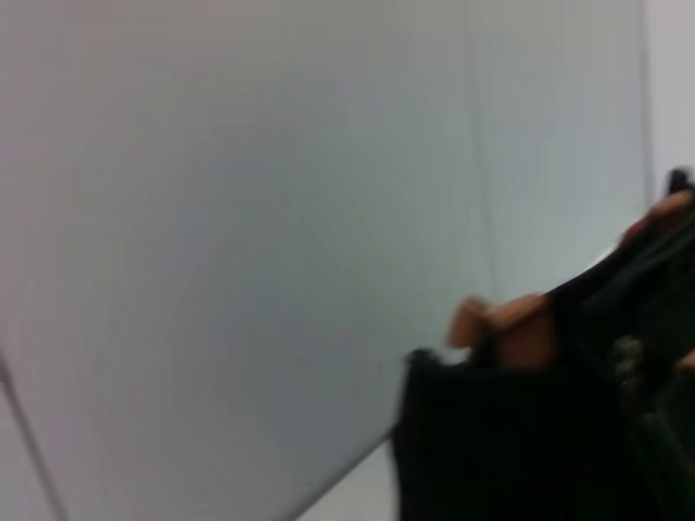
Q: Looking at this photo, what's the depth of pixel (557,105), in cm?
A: It's 70.5 centimetres away.
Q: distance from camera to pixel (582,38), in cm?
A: It's about 71.4 centimetres away.
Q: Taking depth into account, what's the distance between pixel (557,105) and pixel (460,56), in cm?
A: They're about 18.7 centimetres apart.
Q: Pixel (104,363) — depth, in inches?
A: That's 15.5 inches.
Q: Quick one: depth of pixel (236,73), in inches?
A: The camera is 16.2 inches from pixel (236,73).
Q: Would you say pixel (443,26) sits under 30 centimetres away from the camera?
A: nope
